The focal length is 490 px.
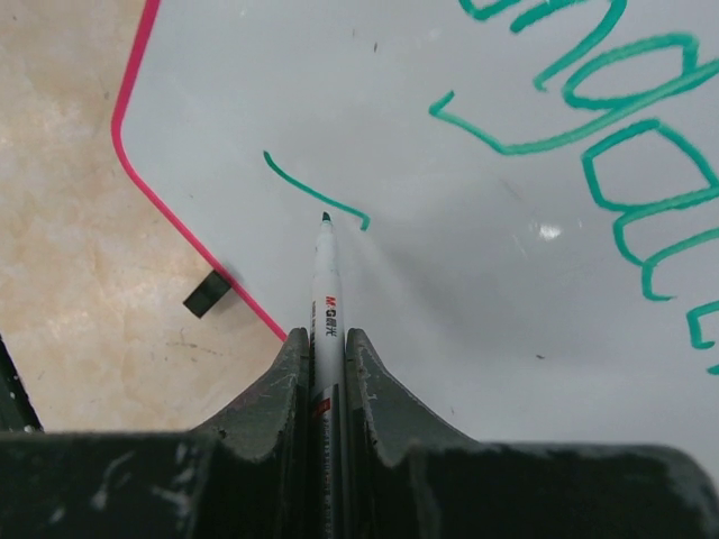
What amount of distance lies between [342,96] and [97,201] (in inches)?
7.06

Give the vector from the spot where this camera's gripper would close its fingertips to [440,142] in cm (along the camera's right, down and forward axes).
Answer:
(3.5, -6.3, 1.2)

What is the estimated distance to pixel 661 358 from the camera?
0.163 m

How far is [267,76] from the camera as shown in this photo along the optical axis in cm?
17.8

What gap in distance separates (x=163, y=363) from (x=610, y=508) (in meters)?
0.280

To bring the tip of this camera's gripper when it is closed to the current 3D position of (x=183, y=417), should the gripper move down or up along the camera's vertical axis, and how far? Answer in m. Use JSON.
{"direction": "down", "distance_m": 0.064}

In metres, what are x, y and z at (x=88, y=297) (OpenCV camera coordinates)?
(-0.155, 0.016, 0.272)

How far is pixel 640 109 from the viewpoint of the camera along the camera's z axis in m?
0.130

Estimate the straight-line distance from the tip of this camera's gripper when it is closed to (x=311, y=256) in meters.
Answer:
0.076

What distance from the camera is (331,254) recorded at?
0.525ft

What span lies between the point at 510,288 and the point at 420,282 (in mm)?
35

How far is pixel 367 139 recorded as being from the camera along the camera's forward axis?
0.566 feet

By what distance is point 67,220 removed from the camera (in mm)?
271

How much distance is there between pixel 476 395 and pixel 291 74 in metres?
0.152

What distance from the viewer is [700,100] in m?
0.122

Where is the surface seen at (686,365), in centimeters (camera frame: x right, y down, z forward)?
(10.7, 3.1, 16.0)

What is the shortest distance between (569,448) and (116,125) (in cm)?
25.5

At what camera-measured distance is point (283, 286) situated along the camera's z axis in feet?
0.783

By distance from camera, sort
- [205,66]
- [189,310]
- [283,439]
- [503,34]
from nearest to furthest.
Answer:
[283,439]
[503,34]
[205,66]
[189,310]

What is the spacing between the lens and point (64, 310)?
10.62 inches

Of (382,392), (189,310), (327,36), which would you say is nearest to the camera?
(382,392)

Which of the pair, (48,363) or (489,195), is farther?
(48,363)

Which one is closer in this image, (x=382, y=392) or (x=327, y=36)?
(x=382, y=392)

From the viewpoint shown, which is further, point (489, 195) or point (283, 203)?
point (283, 203)

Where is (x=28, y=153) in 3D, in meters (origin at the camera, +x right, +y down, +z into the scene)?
(-0.188, -0.066, 0.269)

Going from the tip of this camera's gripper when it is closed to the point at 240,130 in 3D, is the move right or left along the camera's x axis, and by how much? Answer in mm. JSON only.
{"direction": "left", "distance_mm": 41}

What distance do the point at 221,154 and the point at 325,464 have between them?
0.155m
